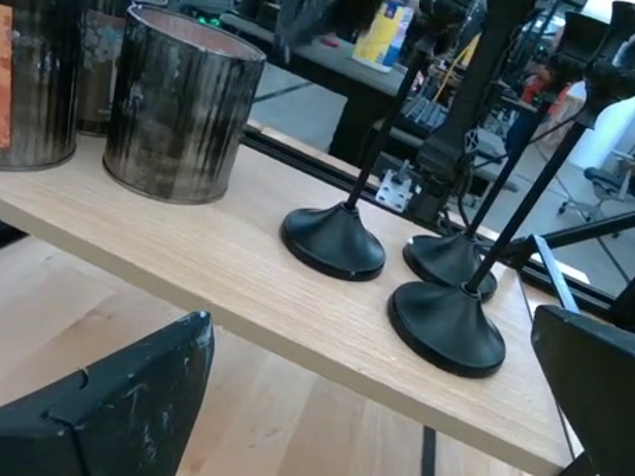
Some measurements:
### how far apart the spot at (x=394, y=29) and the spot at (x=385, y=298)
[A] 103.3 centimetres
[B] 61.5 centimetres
A

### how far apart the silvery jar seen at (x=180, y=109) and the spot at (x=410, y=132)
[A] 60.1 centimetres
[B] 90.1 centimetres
B

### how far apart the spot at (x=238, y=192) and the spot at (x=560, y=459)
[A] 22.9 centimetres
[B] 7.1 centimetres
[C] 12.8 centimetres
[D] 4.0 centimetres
A

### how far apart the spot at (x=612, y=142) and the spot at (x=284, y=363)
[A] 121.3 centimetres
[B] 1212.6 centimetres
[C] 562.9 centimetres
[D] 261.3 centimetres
C

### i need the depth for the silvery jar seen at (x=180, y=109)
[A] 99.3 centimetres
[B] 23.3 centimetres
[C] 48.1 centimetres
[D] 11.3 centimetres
B

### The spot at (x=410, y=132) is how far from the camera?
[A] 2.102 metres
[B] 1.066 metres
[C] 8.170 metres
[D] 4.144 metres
B

